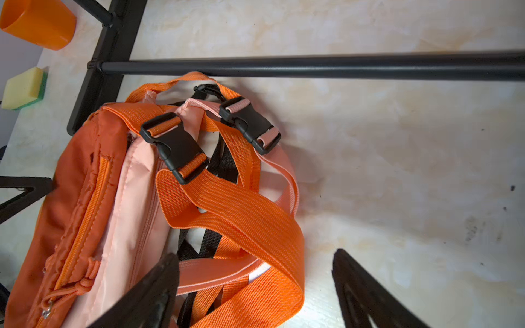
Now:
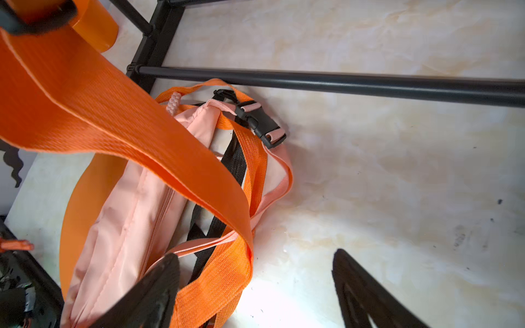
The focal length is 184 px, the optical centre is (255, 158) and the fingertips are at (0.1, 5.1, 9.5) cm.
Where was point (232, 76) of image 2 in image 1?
[210, 66]
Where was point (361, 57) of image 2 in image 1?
[352, 35]
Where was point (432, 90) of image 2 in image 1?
[436, 67]
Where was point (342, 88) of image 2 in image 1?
[334, 73]
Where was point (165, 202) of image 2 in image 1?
[147, 223]
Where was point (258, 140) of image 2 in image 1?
[249, 145]
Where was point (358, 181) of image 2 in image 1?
[357, 176]
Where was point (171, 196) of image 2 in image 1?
[153, 215]
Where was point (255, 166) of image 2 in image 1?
[248, 172]
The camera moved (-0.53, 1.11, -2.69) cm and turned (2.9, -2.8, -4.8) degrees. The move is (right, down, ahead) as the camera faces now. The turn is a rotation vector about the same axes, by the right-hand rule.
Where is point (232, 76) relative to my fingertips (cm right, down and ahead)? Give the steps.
In image 1: (210, 66)
Lens distortion: small
Corrected for the turn = (210, 66) rotated by (-2.9, 2.8, 4.8) degrees = (228, 75)
Shift in x = 228 - 232 = -4 px, too small to triangulate
Estimated depth ≈ 27.3 cm
Right of the camera ≈ -3.4 cm
Down from the camera ≈ -11.3 cm
From the fingertips = (right, down, depth) - fingertips = (-3.4, -11.3, 27.3) - (0.1, 5.1, 9.5) = (-3.5, -16.4, 17.8) cm
Is that point where the fingertips would close? no
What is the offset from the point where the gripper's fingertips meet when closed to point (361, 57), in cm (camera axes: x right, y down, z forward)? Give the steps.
In image 1: (352, 35)
Lens distortion: small
Corrected for the turn = (352, 35) rotated by (-2.9, 2.8, 4.8) degrees = (370, 54)
Shift in x = 370 - 361 = 9 px, too small to triangulate
Estimated depth ≈ 24.0 cm
Right of the camera ≈ 13.8 cm
Down from the camera ≈ -12.2 cm
From the fingertips = (right, down, depth) - fingertips = (13.8, -12.2, 24.0) - (0.1, 5.1, 9.5) = (13.7, -17.3, 14.5) cm
Is that point where the fingertips would close? no
